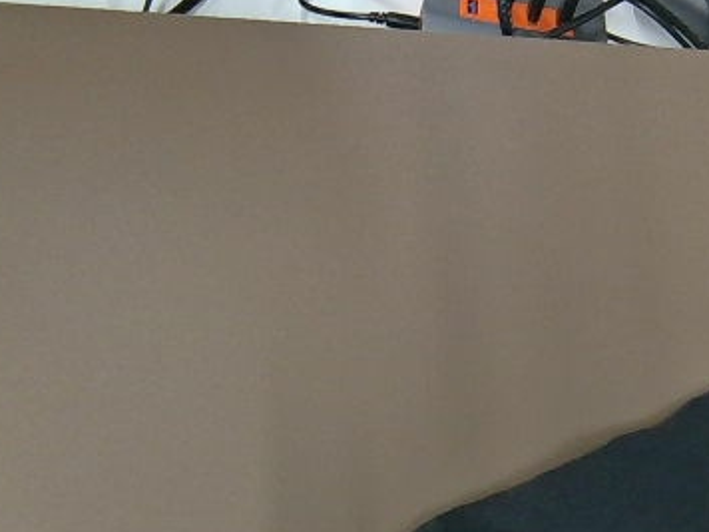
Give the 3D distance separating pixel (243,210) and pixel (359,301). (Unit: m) 0.057
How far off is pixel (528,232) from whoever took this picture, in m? 0.371
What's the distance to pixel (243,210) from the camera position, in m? 0.358
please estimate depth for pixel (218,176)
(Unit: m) 0.363
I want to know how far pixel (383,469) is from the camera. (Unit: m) 0.322
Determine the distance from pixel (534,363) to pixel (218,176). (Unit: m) 0.141
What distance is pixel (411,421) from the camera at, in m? 0.331
